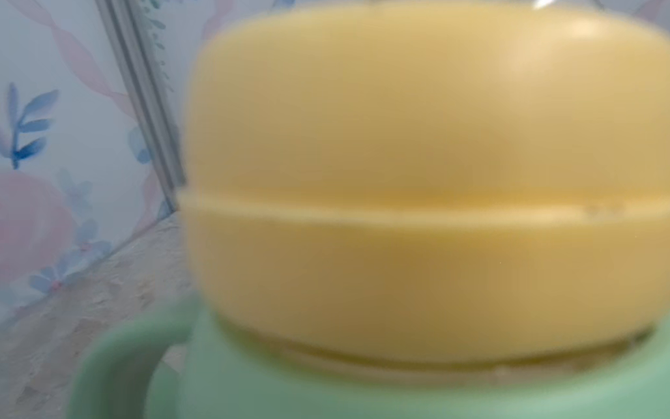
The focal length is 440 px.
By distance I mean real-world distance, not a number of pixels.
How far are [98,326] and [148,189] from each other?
28.6 cm

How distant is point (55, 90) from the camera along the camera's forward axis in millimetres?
644

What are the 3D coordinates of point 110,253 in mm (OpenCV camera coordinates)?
(-289, 59, 676)

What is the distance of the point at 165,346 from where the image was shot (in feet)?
0.217

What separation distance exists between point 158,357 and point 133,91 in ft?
2.382

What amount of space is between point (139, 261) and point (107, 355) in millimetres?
598

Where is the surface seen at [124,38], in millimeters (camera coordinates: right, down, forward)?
(-270, -214, 700)

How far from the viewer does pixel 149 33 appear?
0.714 metres

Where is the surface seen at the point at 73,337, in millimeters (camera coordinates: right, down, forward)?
(-254, 124, 509)

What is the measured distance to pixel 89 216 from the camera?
67.7 cm

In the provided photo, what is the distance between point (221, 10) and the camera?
660 mm

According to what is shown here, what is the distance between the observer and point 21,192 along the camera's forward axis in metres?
0.605

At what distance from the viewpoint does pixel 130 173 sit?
2.410 feet

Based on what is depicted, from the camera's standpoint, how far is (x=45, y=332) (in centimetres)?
52.3

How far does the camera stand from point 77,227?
66.4cm
